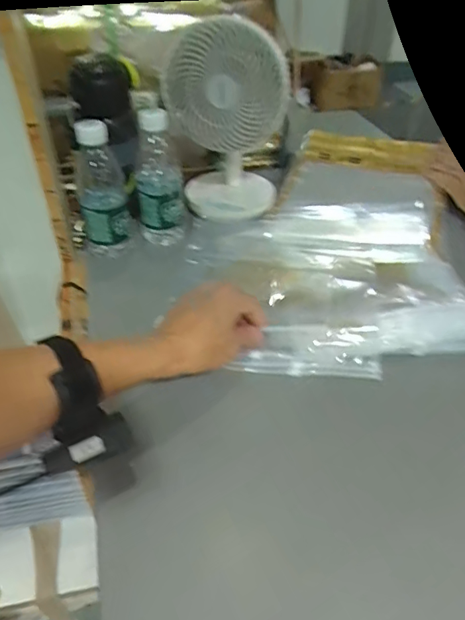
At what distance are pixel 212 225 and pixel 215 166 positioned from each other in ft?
0.532

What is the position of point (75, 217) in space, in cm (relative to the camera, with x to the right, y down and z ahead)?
(-27.8, -16.4, 87.3)

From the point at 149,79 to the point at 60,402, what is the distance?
52.8 cm

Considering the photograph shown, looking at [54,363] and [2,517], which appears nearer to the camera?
[54,363]

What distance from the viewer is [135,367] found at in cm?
41.5

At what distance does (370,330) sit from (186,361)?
8.28 inches

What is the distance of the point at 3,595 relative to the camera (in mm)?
695

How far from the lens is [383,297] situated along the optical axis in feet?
1.861

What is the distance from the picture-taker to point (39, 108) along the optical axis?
621 mm

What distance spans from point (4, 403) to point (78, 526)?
50.9cm

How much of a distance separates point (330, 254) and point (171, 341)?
0.284m

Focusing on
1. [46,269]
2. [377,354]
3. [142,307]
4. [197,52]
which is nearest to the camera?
[377,354]

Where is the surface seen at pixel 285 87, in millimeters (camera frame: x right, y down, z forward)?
(68, -288, 636)

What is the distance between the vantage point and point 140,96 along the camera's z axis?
0.709 m

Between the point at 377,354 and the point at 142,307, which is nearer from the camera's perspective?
the point at 377,354

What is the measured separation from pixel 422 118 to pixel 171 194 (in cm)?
52.0

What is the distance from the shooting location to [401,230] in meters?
0.664

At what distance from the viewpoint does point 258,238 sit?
66.6 cm

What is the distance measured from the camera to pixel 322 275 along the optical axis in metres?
0.595

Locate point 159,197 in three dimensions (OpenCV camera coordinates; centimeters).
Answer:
(-9.6, -14.8, 64.9)

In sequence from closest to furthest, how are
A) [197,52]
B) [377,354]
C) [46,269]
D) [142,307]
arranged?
[377,354], [197,52], [142,307], [46,269]

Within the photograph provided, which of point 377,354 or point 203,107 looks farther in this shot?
point 203,107

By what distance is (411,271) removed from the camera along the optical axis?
610 mm
